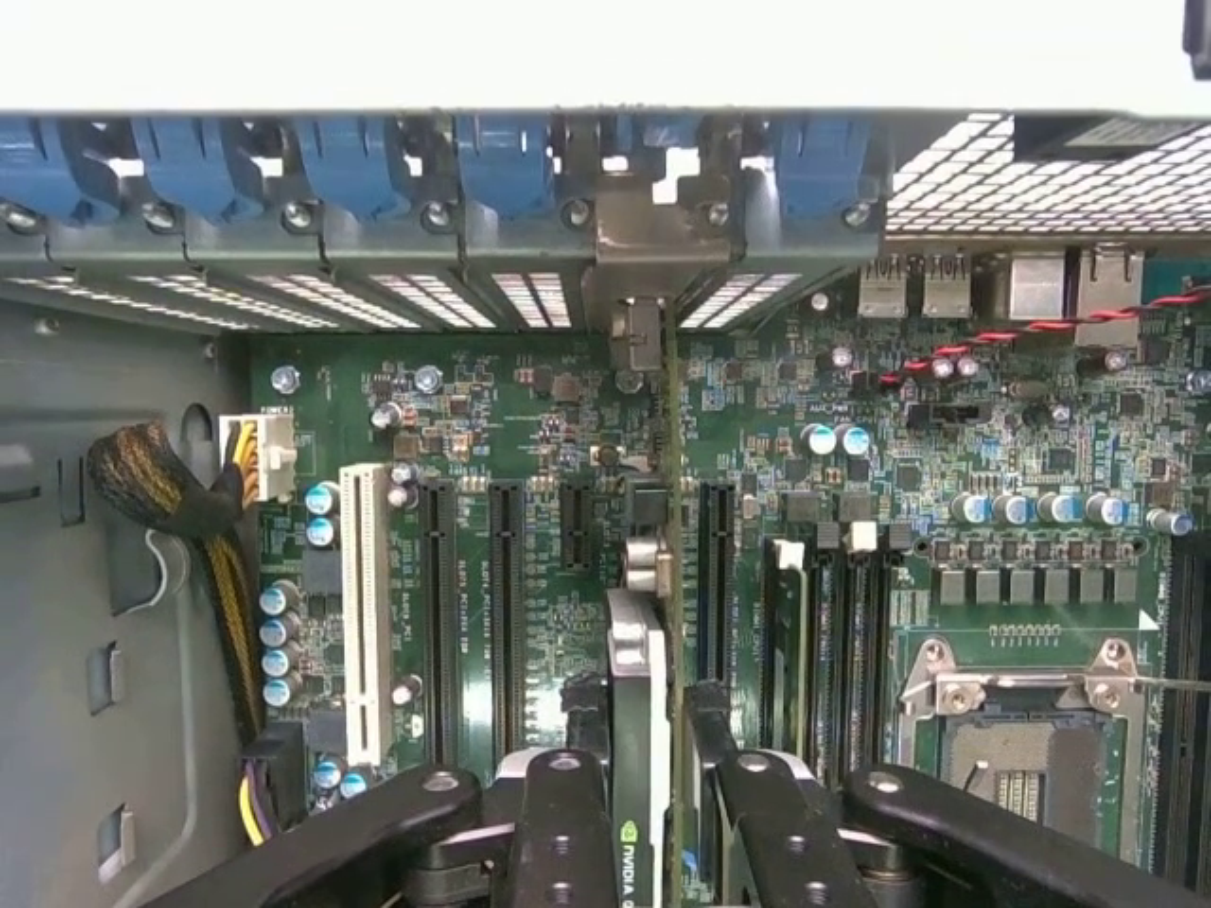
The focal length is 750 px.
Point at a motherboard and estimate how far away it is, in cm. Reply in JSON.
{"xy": [928, 549], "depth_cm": 22.3}
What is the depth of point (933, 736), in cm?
22.6
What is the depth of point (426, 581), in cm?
22.0
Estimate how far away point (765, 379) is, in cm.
21.9
